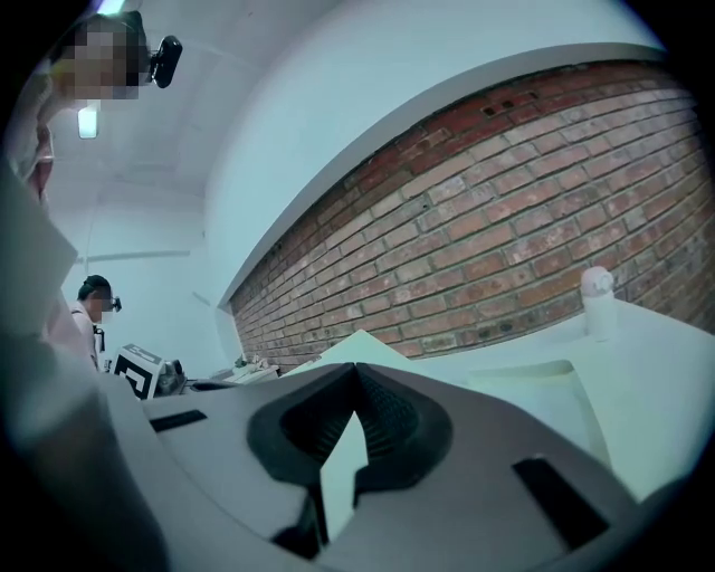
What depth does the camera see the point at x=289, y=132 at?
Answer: Roughly 21.5in
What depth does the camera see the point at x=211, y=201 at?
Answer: Roughly 48.2in
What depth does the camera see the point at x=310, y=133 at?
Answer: Roughly 19.2in
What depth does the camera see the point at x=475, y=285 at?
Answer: Roughly 15.9in
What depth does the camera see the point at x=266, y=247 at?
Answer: Roughly 32.8in
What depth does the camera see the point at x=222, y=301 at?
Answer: Roughly 53.7in
